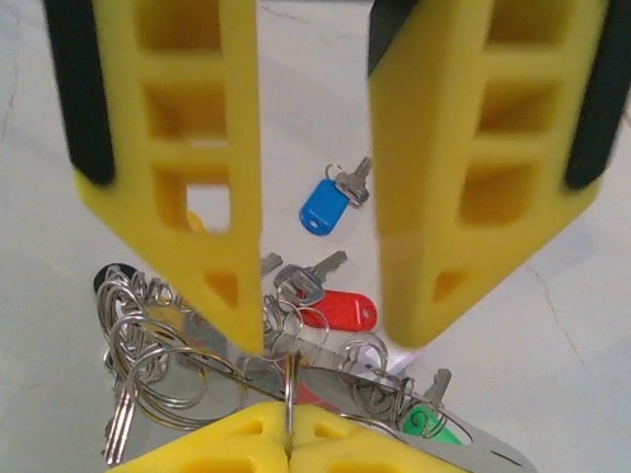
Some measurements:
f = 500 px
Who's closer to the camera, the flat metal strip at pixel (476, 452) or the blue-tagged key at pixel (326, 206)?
The flat metal strip.
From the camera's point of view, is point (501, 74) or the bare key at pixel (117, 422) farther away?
The bare key at pixel (117, 422).
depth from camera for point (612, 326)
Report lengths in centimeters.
38.2 centimeters.
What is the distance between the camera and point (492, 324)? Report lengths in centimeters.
31.8 centimeters.
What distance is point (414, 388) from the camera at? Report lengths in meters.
0.257 meters.
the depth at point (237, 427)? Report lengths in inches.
3.1 inches.
